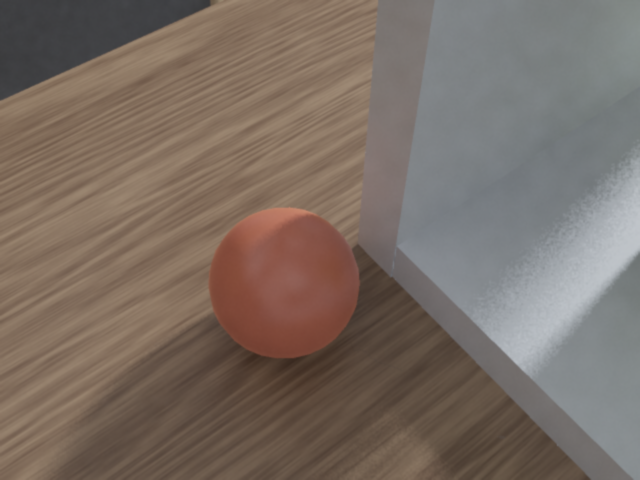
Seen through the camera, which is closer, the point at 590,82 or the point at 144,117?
the point at 590,82

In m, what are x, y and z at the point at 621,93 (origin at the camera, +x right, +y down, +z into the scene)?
(0.099, -0.048, 0.239)

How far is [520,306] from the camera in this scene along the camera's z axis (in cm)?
19.6

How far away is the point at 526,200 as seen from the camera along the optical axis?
0.711 feet

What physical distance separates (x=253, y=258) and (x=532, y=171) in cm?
9.7

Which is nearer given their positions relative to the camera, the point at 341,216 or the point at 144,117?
the point at 341,216

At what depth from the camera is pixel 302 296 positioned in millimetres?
175

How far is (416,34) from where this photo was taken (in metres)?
0.150

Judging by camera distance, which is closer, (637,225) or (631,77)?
(637,225)

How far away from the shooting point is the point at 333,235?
0.185 meters

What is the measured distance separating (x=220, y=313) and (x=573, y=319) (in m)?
0.093

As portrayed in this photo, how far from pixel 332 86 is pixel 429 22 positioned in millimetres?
125

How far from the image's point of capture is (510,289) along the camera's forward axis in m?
0.199

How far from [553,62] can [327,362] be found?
10.0 cm

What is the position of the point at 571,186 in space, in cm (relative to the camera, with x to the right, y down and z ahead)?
(7.6, -1.6, 22.0)

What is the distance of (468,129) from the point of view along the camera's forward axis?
18.6cm

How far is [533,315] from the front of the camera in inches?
7.63

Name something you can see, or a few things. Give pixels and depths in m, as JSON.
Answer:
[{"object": "ball", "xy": [283, 283], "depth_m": 0.174}]
